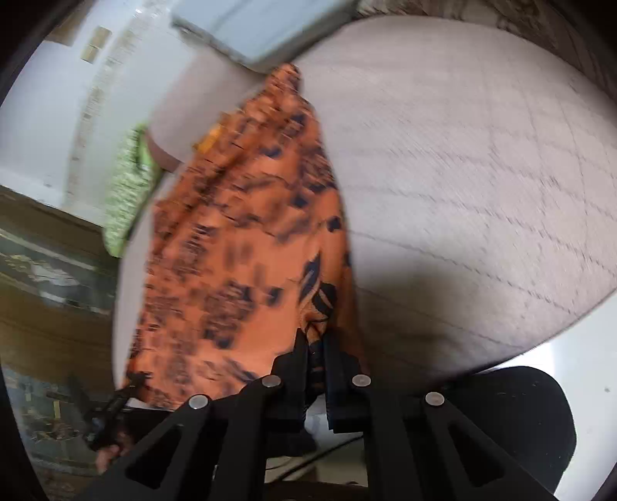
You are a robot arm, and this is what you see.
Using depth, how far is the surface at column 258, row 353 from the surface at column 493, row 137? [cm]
About 23.1cm apart.
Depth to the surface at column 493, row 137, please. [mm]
Around 107mm.
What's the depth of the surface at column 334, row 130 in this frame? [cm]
I'd say 20.0cm.
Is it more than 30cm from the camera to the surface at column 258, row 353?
nope
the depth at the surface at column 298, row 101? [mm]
Its depth is about 242mm.
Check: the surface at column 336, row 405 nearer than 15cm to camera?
yep
